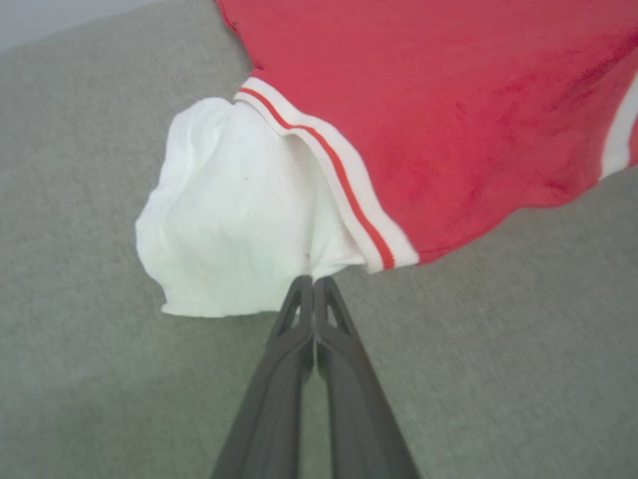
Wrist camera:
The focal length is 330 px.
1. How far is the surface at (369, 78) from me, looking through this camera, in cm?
Looks like 19.6 centimeters.
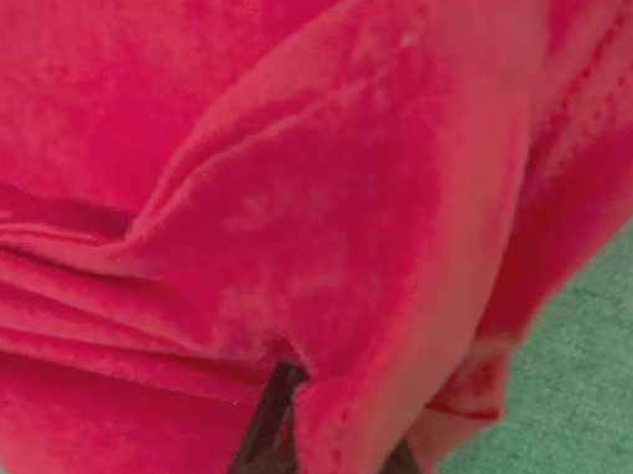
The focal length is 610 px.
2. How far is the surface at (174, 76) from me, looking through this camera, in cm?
Looks like 10.7 centimeters.
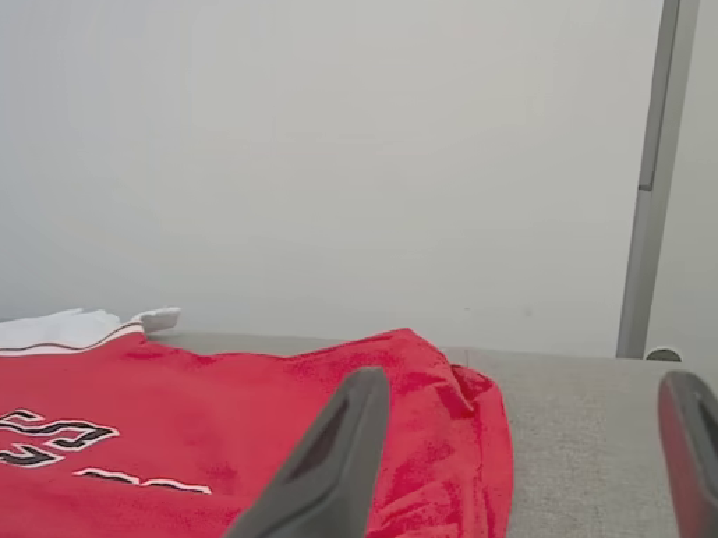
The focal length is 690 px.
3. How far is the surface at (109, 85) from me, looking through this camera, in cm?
Looks like 71.5 centimeters.
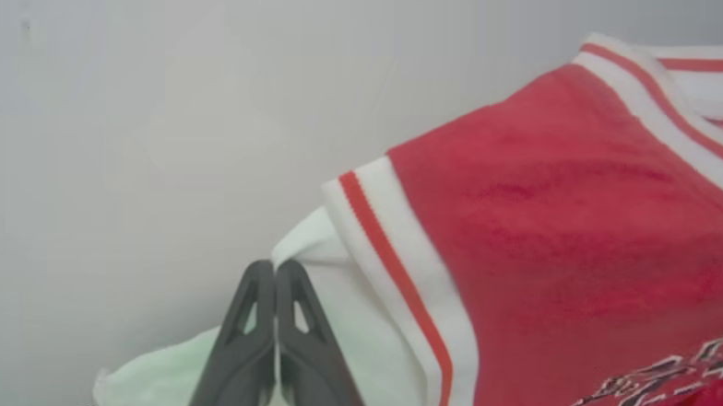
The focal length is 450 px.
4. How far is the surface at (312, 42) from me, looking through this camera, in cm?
Looks like 40.2 centimeters.
